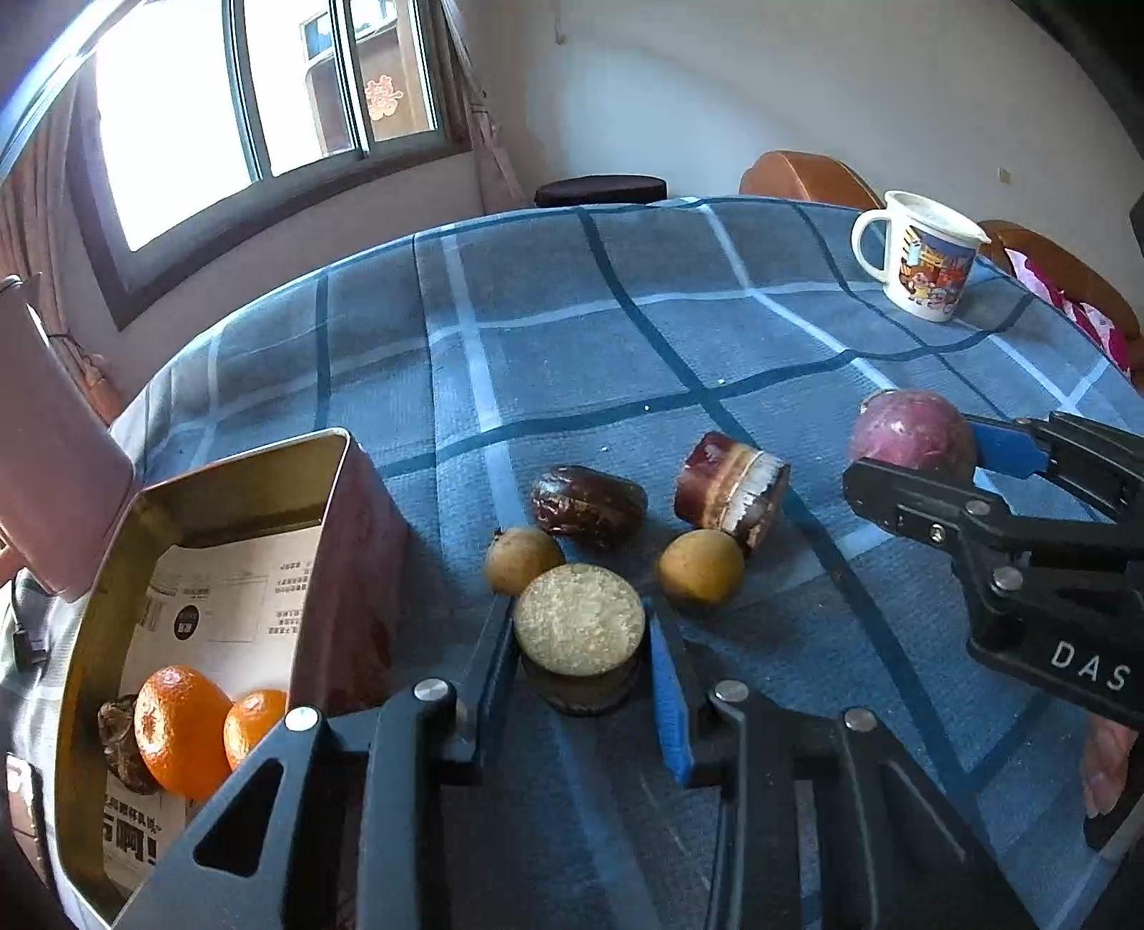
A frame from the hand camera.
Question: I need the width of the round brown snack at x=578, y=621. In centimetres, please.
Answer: About 3.3 centimetres, judging by the image.

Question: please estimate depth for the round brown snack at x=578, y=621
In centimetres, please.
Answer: The camera is 10.6 centimetres from the round brown snack at x=578, y=621.

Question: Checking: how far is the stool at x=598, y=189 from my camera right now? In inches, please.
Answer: That's 63.6 inches.

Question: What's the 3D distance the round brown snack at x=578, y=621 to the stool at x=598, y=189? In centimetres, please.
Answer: ~204.9 centimetres

